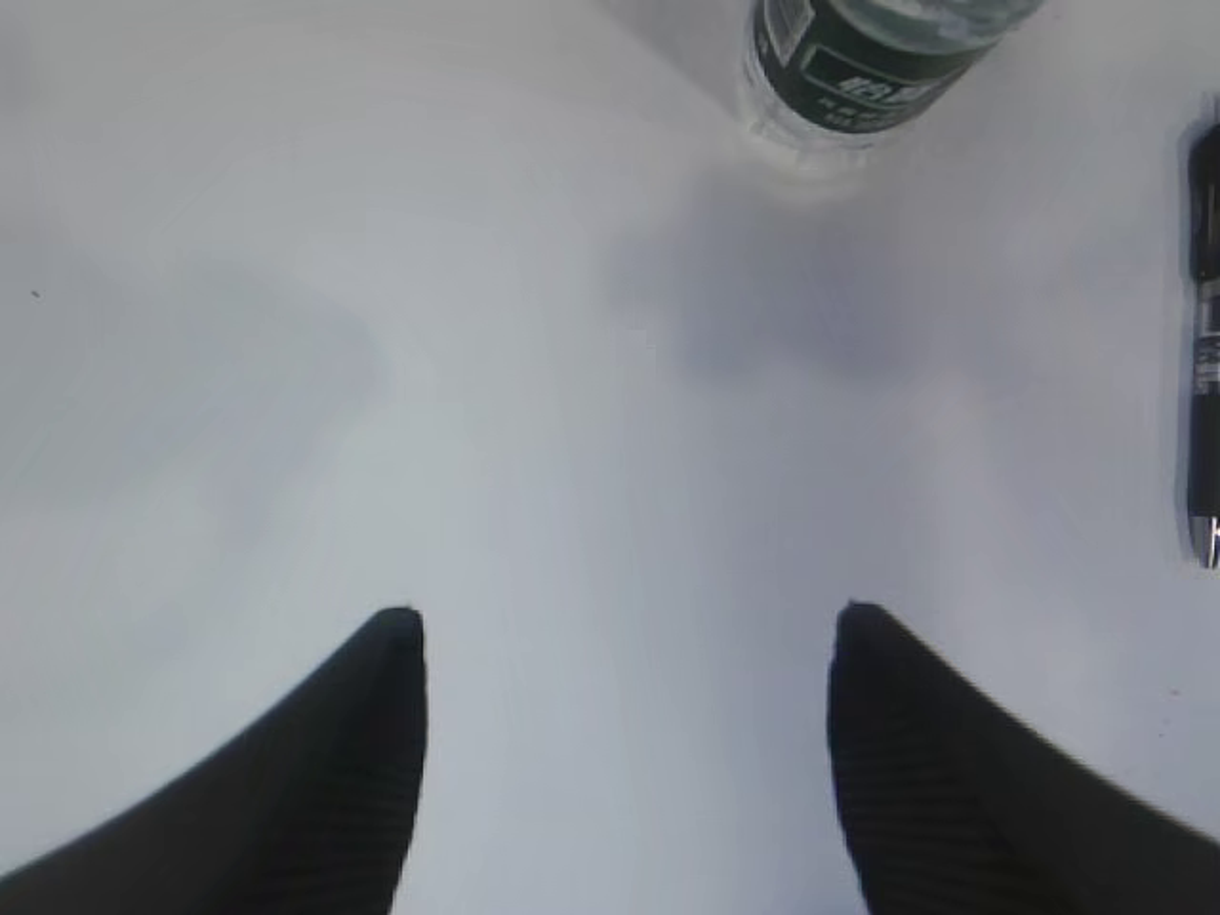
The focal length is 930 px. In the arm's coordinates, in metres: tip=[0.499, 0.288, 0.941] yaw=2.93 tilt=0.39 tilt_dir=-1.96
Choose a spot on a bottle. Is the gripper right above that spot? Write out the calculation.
Bottle: pixel (841, 71)
Going straight down, the gripper lands at: (582, 545)
Error right in the image ≈ 0.057 m
Error up in the image ≈ 0.117 m
Image right, in the arm's axes = (cos(yaw), sin(yaw)) = (cos(2.93), sin(2.93)) = (-0.978, 0.210)
Image up, in the arm's axes = (-sin(yaw), cos(yaw)) = (-0.210, -0.978)
Move = error right × image right + error up × image up = 0.057 × (-0.978, 0.210) + 0.117 × (-0.210, -0.978) = (-0.080, -0.102) m
Goal = tip + move = (0.499, 0.288) + (-0.080, -0.102) = (0.419, 0.186) m
Distance to move = √((-0.080)² + (-0.102)²) = 0.130 m
Lined up (within 0.02 m)? 0.130 ≥ 0.02, so no
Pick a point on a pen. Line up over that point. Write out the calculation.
Pen: pixel (1205, 157)
Going straight down, the gripper lands at: (582, 545)
Error right in the image ≈ 0.184 m
Error up in the image ≈ 0.116 m
Image right, in the arm's axes = (cos(yaw), sin(yaw)) = (cos(2.93), sin(2.93)) = (-0.978, 0.210)
Image up, in the arm's axes = (-sin(yaw), cos(yaw)) = (-0.210, -0.978)
Move = error right × image right + error up × image up = 0.184 × (-0.978, 0.210) + 0.116 × (-0.210, -0.978) = (-0.204, -0.075) m
Goal = tip + move = (0.499, 0.288) + (-0.204, -0.075) = (0.295, 0.213) m
Distance to move = √((-0.204)² + (-0.075)²) = 0.217 m
Lined up already (within 0.02 m)? 0.217 ≥ 0.02, so no
